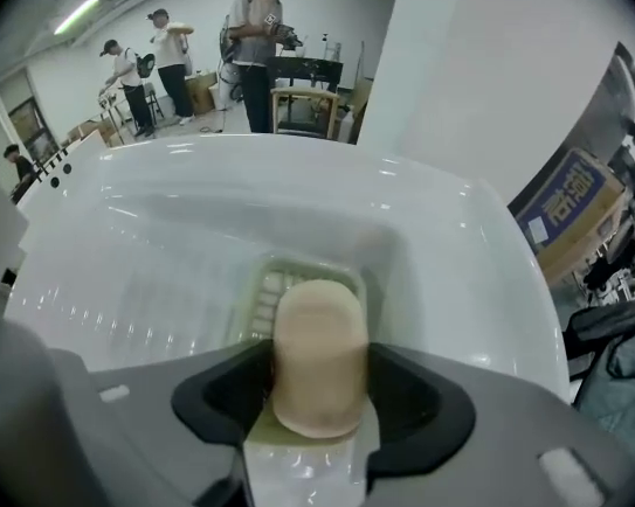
Question: Camera distance of the spot at pixel 239,110 (meters)?
Answer: 2.04 meters.

Question: Camera distance of the spot at pixel 229,117 (meters)?
Answer: 1.96 meters.

Question: Camera distance of the spot at pixel 268,108 (meters)?
Answer: 1.03 meters.

Question: Camera distance of the spot at pixel 287,115 (meters)?
Answer: 1.26 meters.

Question: Camera distance of the spot at pixel 357,111 (meters)?
Answer: 0.95 meters.

